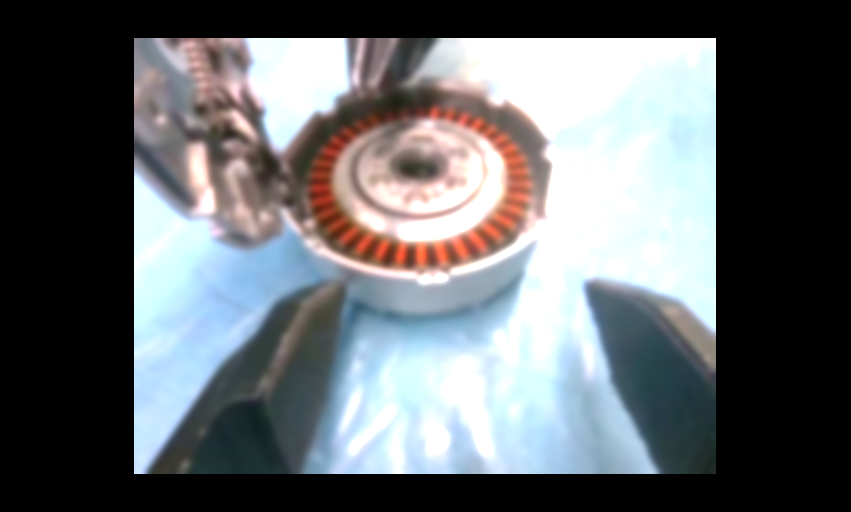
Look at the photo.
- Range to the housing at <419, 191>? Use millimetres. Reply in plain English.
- Its depth is about 117 mm.
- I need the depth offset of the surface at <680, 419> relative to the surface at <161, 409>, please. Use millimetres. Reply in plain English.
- Just about -42 mm.
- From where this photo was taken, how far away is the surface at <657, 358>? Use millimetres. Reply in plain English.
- About 71 mm.
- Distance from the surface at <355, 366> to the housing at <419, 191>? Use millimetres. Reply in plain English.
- Roughly 60 mm in a straight line.
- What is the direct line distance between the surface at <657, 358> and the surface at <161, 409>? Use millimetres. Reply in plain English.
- ~135 mm
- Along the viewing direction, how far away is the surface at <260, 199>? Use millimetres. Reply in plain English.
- 88 mm from the camera.
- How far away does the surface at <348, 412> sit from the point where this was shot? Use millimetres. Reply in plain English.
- Depth: 106 mm.
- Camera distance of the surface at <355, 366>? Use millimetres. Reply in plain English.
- 114 mm, roughly.
